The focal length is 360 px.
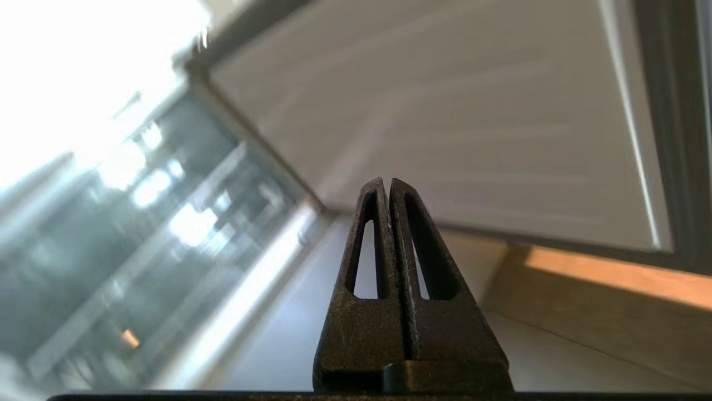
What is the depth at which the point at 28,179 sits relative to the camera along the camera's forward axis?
43.3 cm

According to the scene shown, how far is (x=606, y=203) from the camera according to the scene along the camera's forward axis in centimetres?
29.6

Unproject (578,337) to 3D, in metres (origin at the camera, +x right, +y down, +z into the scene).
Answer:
(0.658, 0.398, 1.050)

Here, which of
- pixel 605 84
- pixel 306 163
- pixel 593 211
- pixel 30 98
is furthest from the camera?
pixel 306 163

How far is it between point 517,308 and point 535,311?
6.1cm

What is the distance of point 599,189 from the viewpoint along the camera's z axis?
0.944 feet

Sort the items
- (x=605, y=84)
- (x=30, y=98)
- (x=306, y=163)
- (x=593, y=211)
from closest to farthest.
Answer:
1. (x=605, y=84)
2. (x=593, y=211)
3. (x=30, y=98)
4. (x=306, y=163)

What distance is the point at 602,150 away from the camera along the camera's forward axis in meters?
0.258

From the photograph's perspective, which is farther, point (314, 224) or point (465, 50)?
point (314, 224)

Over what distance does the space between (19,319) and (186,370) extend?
0.822 ft

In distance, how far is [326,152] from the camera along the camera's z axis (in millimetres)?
511

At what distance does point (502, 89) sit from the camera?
0.867 feet

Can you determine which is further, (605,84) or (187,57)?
(187,57)

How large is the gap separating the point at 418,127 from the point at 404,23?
0.353 ft

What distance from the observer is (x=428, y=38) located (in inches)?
10.42

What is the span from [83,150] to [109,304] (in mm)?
248

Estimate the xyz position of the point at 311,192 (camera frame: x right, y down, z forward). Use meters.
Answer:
(-0.089, -0.021, 0.705)

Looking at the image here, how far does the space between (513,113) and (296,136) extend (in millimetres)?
330

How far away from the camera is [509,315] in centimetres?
121.0

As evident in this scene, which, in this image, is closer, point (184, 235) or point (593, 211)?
point (593, 211)

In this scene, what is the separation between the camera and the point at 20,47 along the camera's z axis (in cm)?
42.3

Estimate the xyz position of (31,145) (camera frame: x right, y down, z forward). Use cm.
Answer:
(-39.6, -7.0, 43.2)

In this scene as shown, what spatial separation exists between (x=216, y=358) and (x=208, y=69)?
19.50 inches
